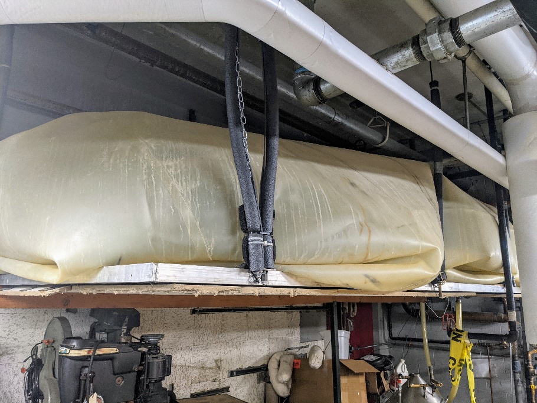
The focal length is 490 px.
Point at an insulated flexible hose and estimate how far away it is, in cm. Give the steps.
Location: (242, 153)
Endpoints: (226, 24), (256, 270)
Size in the image = √((256 − 226)² + (270 − 24)²) = 248 px
Real size ≈ 84.5 cm
Distance = focal length × real size ÷ size in the image = 490 × 84.5 ÷ 248 = 167.0 cm
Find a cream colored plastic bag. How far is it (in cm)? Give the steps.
Location: (473, 240)
Endpoints: (446, 179), (490, 283)
Size in the image = √((490 − 446)² + (283 − 179)²) = 113 px
Real size ≈ 66.6 cm
Distance = focal length × real size ÷ size in the image = 490 × 66.6 ÷ 113 = 288.8 cm
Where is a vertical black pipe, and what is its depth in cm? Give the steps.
Location: (506, 254)
Endpoints: (487, 89), (520, 401)
Size in the image = √((520 − 487)² + (401 − 89)²) = 314 px
Real size ≈ 195.6 cm
Distance = focal length × real size ÷ size in the image = 490 × 195.6 ÷ 314 = 305.2 cm
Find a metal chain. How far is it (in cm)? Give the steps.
Location: (242, 107)
Endpoints: (237, 43), (250, 174)
Size in the image = √((250 − 237)² + (174 − 43)²) = 132 px
Real size ≈ 45.4 cm
Distance = focal length × real size ÷ size in the image = 490 × 45.4 ÷ 132 = 168.5 cm
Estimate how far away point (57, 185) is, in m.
1.662
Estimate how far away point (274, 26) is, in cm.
154.5
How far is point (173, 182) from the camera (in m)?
1.710
